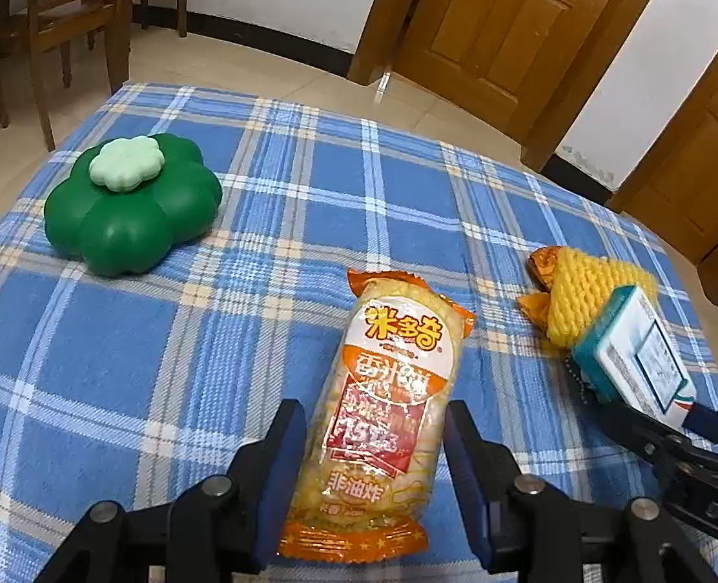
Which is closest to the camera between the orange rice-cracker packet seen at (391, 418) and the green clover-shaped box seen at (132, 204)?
The orange rice-cracker packet.

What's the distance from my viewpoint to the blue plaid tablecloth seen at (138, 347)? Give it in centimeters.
14.7 centimeters.

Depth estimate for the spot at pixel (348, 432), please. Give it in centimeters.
10.7 centimeters.

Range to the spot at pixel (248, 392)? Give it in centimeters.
15.0 centimeters.

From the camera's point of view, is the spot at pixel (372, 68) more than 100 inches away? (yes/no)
No.

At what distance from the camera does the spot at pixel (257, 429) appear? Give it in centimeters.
14.2 centimeters.

